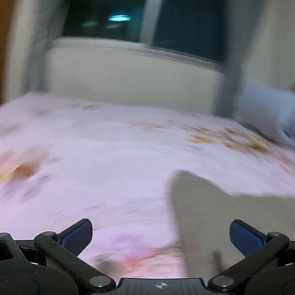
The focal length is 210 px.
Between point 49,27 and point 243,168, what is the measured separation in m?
1.665

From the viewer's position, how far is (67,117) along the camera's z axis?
817 mm

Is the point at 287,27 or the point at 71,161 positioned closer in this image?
the point at 71,161

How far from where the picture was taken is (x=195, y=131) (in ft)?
2.903

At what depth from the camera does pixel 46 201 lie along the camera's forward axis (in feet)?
1.018

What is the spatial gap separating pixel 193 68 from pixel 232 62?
1.195ft

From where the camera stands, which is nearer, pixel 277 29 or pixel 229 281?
pixel 229 281

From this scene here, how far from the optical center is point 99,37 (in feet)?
5.343

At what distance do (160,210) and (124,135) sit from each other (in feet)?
1.249

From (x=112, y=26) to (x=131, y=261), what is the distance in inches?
73.64

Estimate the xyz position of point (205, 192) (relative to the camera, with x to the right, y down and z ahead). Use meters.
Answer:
(0.116, 0.088, 0.400)

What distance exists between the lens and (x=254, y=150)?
2.541 feet

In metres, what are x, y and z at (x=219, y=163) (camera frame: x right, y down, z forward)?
(0.204, 0.043, 0.568)

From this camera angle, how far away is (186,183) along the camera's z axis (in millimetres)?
426

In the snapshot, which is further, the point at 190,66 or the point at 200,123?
the point at 190,66

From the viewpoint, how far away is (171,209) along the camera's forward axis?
0.334 m

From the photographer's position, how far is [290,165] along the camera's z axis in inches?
27.25
